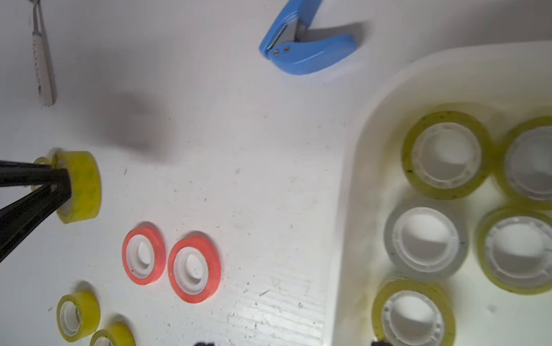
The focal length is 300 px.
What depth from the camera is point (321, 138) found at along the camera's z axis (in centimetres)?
22.7

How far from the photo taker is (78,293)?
336 millimetres

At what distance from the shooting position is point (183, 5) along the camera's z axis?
0.289 m

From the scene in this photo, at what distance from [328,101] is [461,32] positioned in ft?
0.298

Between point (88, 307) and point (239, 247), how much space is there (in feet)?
0.647

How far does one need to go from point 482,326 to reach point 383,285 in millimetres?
60

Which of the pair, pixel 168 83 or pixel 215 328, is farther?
pixel 168 83

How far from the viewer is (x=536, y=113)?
0.161m

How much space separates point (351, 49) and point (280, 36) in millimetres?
52

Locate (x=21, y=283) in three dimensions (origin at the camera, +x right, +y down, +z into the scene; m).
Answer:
(-0.330, 0.134, 0.403)

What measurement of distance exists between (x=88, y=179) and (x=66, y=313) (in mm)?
202

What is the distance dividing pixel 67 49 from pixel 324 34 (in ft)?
1.022

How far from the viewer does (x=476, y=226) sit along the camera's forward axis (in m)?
0.176

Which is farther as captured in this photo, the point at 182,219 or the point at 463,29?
the point at 182,219

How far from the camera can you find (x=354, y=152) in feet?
0.486

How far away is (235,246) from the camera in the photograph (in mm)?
259

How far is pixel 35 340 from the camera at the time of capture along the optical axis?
1.270 feet

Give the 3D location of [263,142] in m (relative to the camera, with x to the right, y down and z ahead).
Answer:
(-0.010, -0.023, 0.249)

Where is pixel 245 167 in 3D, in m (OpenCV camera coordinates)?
(-0.024, -0.004, 0.256)

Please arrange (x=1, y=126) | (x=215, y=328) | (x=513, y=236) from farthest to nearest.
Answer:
(x=1, y=126)
(x=215, y=328)
(x=513, y=236)

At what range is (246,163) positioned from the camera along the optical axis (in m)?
0.255

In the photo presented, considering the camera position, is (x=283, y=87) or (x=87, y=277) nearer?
(x=283, y=87)

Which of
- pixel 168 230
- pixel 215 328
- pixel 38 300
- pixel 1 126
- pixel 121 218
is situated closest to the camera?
pixel 215 328
